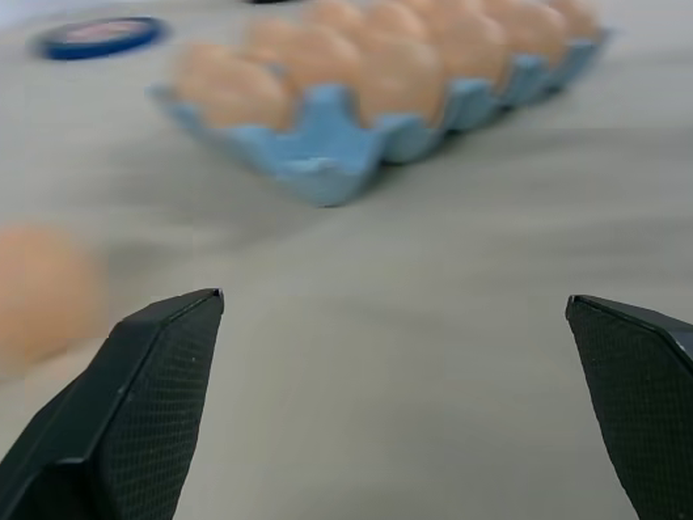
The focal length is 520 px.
Input: Which sits further from the lens, the blurred egg near (18, 295) or point (140, 483)? Return JSON.
Output: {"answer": "blurred egg near (18, 295)"}
Input: Find which of point (599, 367) and point (548, 81) lies farther from the camera. Return JSON.
Output: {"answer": "point (548, 81)"}
Input: So which is further, point (149, 384) or point (54, 43)? Return JSON.
Output: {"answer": "point (54, 43)"}
Input: Say the depth of point (105, 358). (in centimetres) Return JSON.
Output: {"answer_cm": 6.8}
Input: Roughly how far is point (54, 43) from the blurred egg near (18, 295) in the actual scene? (in centimetres) Return JSON.
Output: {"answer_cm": 47.3}
Input: How far into the scene is point (267, 25), counting from the camera? (in centimetres) Return JSON.
Output: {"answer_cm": 26.9}
